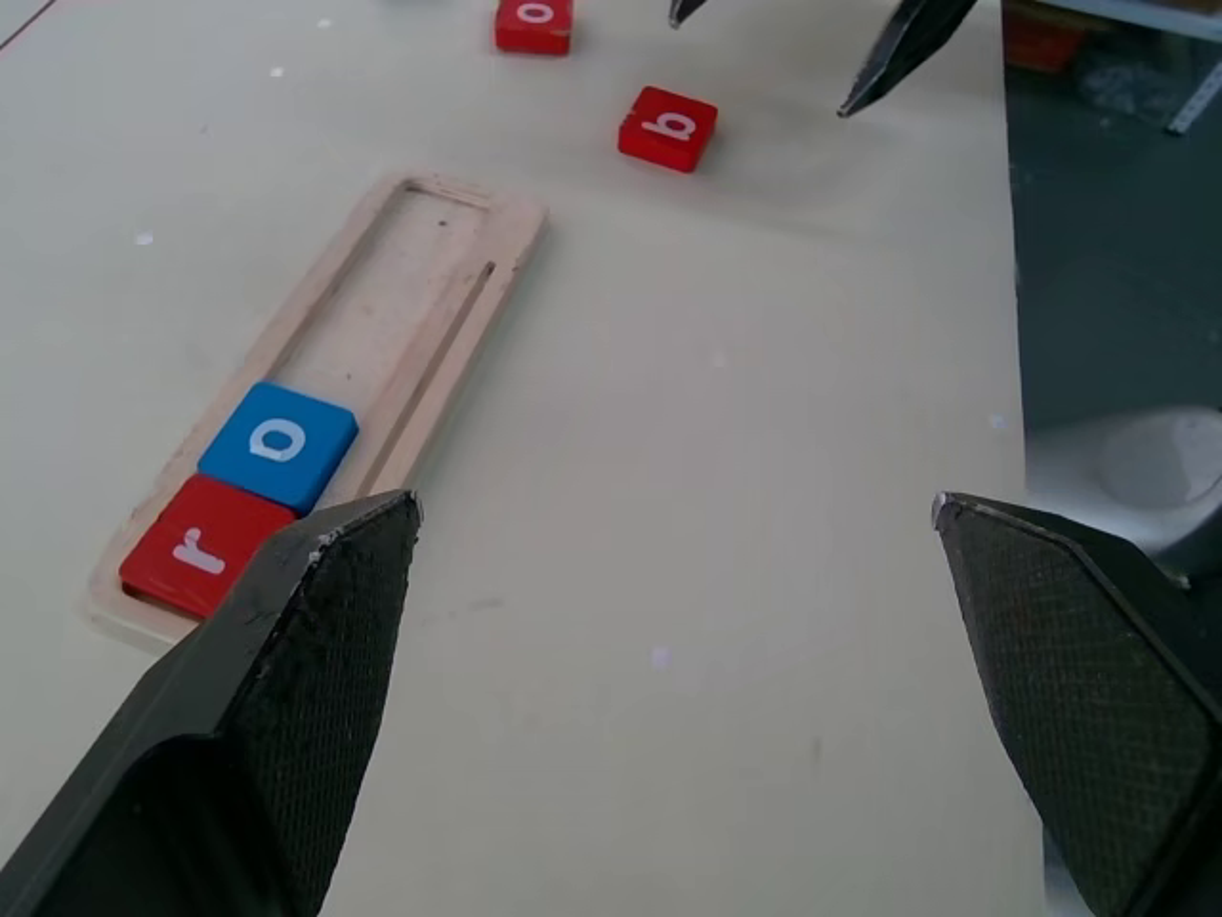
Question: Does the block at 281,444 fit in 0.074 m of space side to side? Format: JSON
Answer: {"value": true}

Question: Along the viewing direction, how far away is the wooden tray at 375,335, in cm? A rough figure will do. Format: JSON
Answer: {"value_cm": 22}

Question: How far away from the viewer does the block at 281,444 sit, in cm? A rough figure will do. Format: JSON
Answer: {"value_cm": 19}

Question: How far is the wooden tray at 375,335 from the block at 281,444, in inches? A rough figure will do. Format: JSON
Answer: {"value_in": 2}

